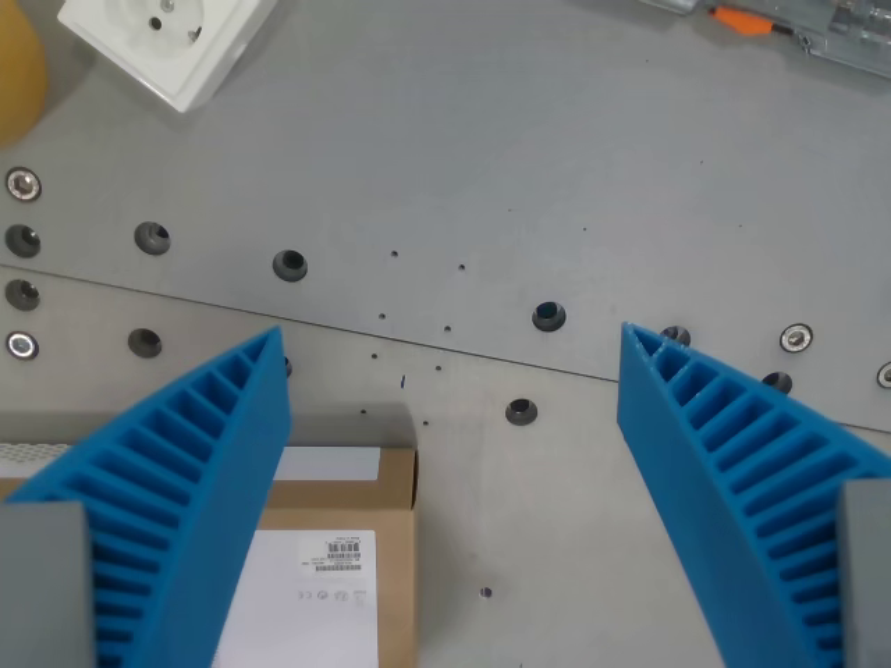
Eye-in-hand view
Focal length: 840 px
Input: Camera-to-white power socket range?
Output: Approx. 35.6 cm.
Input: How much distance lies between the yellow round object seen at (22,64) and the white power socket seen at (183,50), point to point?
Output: Approx. 8.0 cm.
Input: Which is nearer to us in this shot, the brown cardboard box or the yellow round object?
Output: The yellow round object.
